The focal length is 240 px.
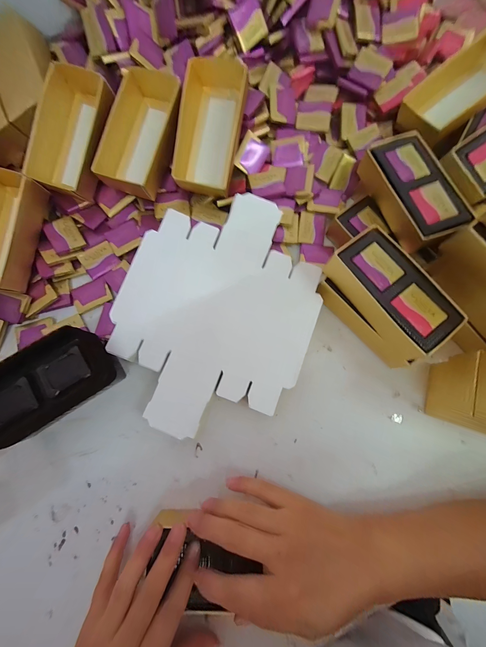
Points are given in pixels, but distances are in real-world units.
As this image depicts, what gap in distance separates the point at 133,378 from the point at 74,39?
1.345 feet

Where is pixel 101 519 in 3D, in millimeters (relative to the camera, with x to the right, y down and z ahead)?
(-131, 183, 225)

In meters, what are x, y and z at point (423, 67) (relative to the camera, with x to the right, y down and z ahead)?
(0.210, -0.299, 0.282)

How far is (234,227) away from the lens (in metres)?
0.258

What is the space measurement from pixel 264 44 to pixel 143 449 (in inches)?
18.67

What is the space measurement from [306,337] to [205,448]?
5.86 inches

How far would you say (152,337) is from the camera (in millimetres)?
241

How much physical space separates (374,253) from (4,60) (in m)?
0.452

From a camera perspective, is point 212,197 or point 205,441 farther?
point 212,197

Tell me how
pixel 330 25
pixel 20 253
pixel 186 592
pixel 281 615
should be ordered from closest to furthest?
pixel 281 615 < pixel 186 592 < pixel 20 253 < pixel 330 25

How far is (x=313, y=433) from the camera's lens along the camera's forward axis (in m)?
0.243

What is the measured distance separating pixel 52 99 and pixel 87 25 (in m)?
0.095

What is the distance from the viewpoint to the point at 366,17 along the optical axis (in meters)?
0.287

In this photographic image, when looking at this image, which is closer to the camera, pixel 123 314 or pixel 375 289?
pixel 375 289

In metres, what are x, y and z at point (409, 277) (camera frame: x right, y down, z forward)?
(0.148, -0.041, 0.216)

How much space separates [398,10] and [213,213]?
12.77 inches

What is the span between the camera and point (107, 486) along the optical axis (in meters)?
0.231

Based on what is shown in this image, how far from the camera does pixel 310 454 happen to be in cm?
23.7

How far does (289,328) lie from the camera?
0.804 ft

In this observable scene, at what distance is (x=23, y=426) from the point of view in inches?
8.21

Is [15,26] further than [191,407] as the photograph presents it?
Yes

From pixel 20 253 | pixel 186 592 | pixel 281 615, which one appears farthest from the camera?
pixel 20 253

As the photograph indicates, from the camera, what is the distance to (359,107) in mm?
288
